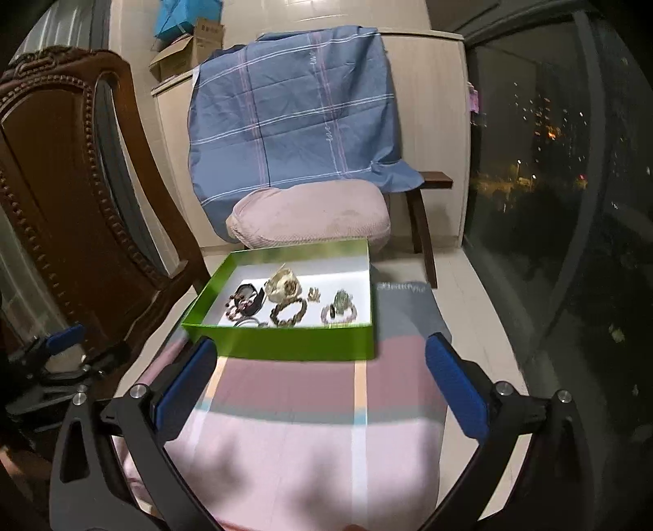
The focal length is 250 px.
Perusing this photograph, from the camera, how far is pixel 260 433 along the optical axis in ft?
0.79

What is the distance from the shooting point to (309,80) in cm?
83.6

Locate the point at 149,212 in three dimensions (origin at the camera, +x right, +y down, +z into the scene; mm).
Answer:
(-933, -286, 1092)

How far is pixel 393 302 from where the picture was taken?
1.264 feet

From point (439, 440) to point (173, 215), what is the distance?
20.98 inches

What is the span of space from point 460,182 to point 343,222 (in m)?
0.87

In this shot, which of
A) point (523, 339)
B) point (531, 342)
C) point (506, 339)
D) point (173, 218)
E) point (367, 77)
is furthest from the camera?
point (367, 77)

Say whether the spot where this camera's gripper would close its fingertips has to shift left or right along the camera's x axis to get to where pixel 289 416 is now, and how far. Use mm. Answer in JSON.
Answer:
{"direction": "left", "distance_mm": 42}

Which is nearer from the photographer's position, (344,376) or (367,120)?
(344,376)

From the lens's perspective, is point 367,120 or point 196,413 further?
point 367,120

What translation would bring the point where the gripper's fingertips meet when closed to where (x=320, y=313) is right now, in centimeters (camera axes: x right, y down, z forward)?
(-0.6, 4.0, 27.2)

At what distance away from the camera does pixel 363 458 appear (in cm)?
20.2

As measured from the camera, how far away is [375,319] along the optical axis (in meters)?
0.37

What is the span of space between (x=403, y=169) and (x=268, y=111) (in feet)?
2.03

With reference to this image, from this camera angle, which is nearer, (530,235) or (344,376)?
(344,376)

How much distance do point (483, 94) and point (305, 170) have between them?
0.88 m

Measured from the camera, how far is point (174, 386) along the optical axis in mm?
70

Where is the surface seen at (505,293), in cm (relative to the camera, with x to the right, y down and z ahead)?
(71.3, 10.8, 78.9)

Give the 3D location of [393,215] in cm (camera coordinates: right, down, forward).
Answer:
(34.5, -24.6, 119.1)

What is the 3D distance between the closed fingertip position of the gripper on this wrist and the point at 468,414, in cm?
8.3

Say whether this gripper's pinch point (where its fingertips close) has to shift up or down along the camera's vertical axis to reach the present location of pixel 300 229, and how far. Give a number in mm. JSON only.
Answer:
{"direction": "up", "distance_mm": 109}

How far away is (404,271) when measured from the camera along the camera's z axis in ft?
3.76

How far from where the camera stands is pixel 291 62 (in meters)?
0.79

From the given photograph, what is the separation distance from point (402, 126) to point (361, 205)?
0.63m

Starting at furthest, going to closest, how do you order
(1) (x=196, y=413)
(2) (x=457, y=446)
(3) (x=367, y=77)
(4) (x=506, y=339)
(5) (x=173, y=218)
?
(3) (x=367, y=77) > (4) (x=506, y=339) > (2) (x=457, y=446) > (5) (x=173, y=218) > (1) (x=196, y=413)

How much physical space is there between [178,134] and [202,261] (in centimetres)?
106.9

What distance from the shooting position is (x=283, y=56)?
2.547 ft
